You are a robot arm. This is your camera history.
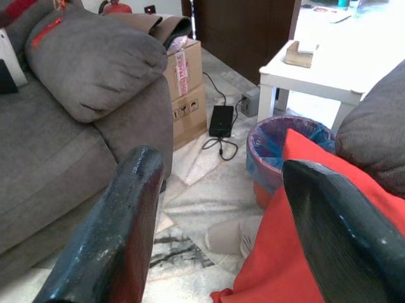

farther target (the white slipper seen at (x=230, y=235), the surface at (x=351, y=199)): white slipper seen at (x=230, y=235)
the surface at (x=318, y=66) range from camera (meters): 0.93
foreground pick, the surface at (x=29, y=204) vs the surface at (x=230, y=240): surface at (x=29, y=204)
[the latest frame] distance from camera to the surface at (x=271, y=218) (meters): 0.45
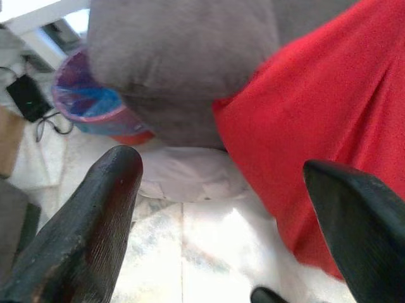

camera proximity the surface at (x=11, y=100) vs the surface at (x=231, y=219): surface at (x=231, y=219)
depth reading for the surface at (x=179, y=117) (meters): 0.47
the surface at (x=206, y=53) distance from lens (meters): 0.32
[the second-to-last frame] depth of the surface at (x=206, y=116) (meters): 1.30
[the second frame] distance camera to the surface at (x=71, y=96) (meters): 0.71
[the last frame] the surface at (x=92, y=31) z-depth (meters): 0.33
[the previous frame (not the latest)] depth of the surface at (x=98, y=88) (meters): 0.58
